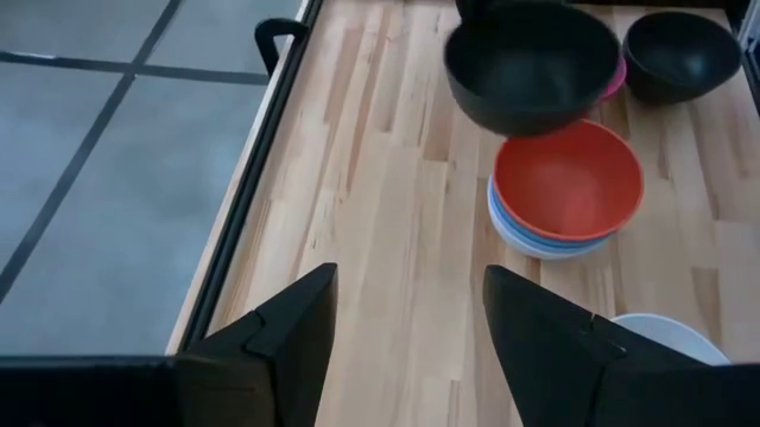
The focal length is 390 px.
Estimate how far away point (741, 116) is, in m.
0.574
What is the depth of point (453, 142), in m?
0.588
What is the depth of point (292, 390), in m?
0.066
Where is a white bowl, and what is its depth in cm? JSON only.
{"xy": [656, 326], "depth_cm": 38.8}
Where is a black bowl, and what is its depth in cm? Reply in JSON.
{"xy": [531, 55], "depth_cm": 38.7}
